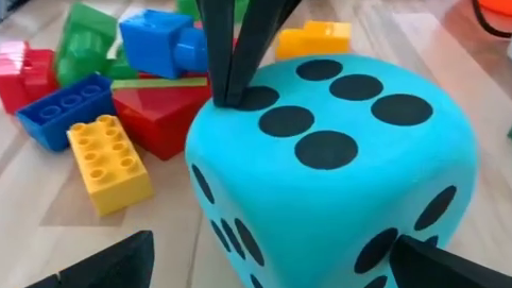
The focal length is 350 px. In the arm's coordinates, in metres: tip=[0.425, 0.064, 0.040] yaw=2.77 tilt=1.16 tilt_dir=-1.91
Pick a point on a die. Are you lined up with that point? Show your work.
Die: at (331, 166)
Going straight down, the gripper lands at: (275, 247)
Error right in the image: about 0.015 m
Error up in the image: about 0.003 m
Image right, in the arm's axes = (cos(yaw), sin(yaw)) = (cos(2.77), sin(2.77)) = (-0.932, 0.363)
Image up, in the arm's axes = (-sin(yaw), cos(yaw)) = (-0.363, -0.932)
Move = error right * image right + error up * image up = 0.015 * (-0.932, 0.363) + 0.003 * (-0.363, -0.932) = (-0.015, 0.003) m
Goal = tip + move = (0.425, 0.064) + (-0.015, 0.003) = (0.410, 0.067) m
Length of the move = sqrt((-0.015)^2 + 0.003^2) = 0.015 m
Lined up (within 0.02 m)? 0.015 < 0.02, so yes
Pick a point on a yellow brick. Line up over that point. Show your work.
Yellow brick: at (112, 169)
Going straight down, the gripper lands at: (275, 247)
Error right in the image: about -0.084 m
Error up in the image: about 0.077 m
Image right, in the arm's axes = (cos(yaw), sin(yaw)) = (cos(2.77), sin(2.77)) = (-0.932, 0.363)
Image up, in the arm's axes = (-sin(yaw), cos(yaw)) = (-0.363, -0.932)
Move = error right * image right + error up * image up = -0.084 * (-0.932, 0.363) + 0.077 * (-0.363, -0.932) = (0.050, -0.102) m
Goal = tip + move = (0.425, 0.064) + (0.050, -0.102) = (0.475, -0.038) m
Length of the move = sqrt(0.050^2 + (-0.102)^2) = 0.114 m
Lined up already (within 0.02 m)? 0.114 >= 0.02, so no
